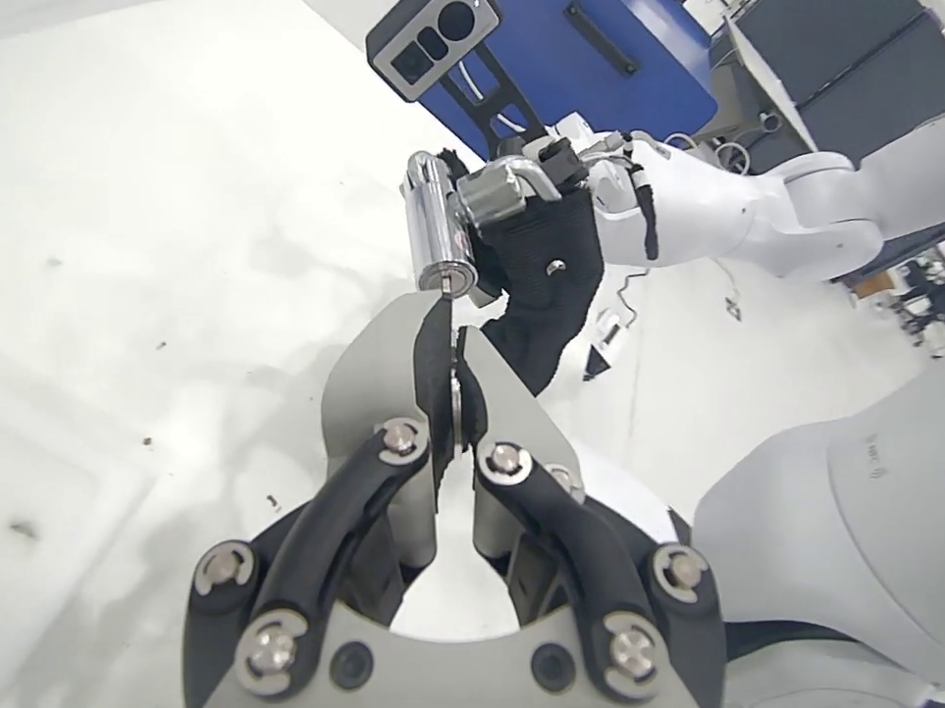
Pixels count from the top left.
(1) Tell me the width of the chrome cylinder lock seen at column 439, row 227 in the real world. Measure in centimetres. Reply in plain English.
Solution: To grasp the chrome cylinder lock seen at column 439, row 227, the gripper must open about 1.7 cm.
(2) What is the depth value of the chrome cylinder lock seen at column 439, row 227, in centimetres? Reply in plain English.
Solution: The camera is separated from the chrome cylinder lock seen at column 439, row 227 by 14.9 cm.
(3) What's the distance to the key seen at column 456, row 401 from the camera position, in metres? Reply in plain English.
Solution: In this image, the depth of the key seen at column 456, row 401 is roughly 0.119 m.
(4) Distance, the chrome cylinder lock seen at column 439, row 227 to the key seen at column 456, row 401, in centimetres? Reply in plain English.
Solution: Straight-line distance, the chrome cylinder lock seen at column 439, row 227 to the key seen at column 456, row 401: 6.0 cm.
